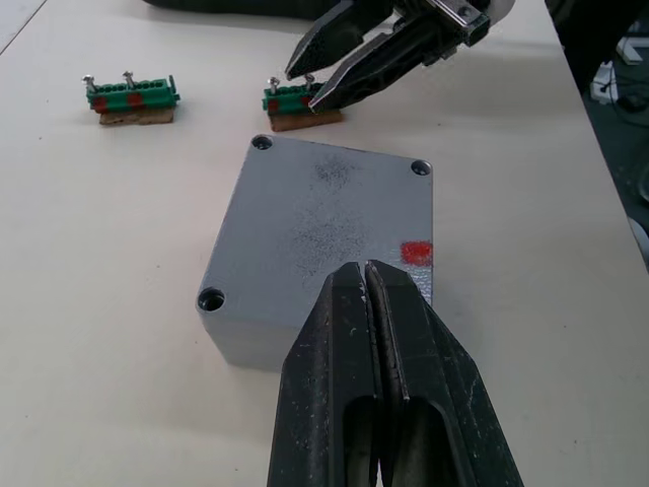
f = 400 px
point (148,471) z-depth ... 12.9 centimeters
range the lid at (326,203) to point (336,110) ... 9.8 centimeters
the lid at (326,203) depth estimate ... 13.7 centimeters
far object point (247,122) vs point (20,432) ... point (247,122)
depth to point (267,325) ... 11.3 centimeters
